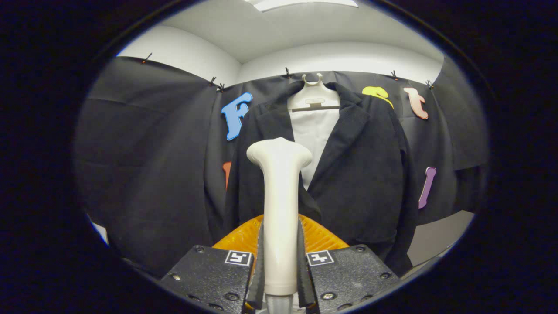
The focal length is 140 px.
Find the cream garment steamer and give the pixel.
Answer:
(279, 196)

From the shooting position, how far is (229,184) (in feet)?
1.157

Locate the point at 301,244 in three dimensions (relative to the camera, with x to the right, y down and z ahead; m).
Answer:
(0.013, 0.069, 0.080)

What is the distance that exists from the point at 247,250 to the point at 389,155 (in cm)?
28.9

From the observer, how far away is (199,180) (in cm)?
75.4

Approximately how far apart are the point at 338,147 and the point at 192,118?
0.895m

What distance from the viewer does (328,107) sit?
11.77 inches

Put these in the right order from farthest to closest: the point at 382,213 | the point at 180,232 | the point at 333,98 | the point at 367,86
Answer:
the point at 367,86
the point at 180,232
the point at 333,98
the point at 382,213

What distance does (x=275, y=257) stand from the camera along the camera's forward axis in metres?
0.074

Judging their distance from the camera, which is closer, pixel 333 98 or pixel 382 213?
pixel 382 213

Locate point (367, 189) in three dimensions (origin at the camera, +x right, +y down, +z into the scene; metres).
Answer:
(0.156, 0.064, 0.219)

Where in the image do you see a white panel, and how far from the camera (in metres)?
(314,135), 0.285 metres

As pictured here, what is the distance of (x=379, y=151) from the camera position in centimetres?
22.9

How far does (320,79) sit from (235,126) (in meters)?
0.650

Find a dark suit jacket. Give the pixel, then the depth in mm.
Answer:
(362, 174), 232 mm

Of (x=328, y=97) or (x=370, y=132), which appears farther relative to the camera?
(x=328, y=97)

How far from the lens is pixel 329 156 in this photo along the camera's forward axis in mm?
253

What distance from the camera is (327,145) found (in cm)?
26.3

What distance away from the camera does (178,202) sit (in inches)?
22.83

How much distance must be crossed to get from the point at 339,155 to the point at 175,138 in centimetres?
82.4

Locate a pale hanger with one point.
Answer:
[314,98]
